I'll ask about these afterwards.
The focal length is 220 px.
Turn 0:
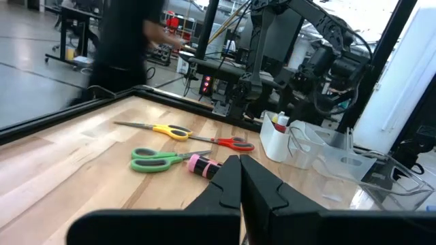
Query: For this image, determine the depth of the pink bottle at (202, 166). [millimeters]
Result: ~404 millimetres
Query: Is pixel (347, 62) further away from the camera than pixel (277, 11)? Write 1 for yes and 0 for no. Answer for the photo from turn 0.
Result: 0
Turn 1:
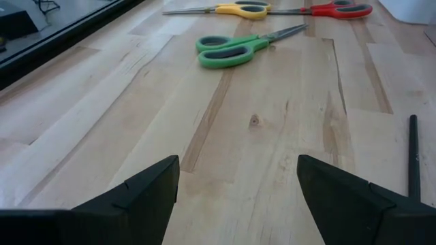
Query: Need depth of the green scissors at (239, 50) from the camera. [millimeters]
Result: ~284 millimetres
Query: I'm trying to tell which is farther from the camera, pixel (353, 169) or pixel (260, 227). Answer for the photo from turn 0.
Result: pixel (353, 169)
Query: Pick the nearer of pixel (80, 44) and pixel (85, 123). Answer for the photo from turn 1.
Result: pixel (85, 123)
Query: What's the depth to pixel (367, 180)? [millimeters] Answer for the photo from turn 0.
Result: ~550 millimetres
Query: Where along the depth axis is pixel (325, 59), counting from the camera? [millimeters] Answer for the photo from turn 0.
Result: ~539 millimetres
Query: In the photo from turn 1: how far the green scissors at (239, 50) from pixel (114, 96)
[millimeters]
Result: ~160 millimetres
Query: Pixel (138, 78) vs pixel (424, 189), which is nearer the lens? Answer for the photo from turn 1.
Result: pixel (424, 189)
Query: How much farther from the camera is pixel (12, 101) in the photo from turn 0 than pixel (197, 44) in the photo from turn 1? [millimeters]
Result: 1891 millimetres
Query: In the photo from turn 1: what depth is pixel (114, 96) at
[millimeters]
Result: ~234 millimetres
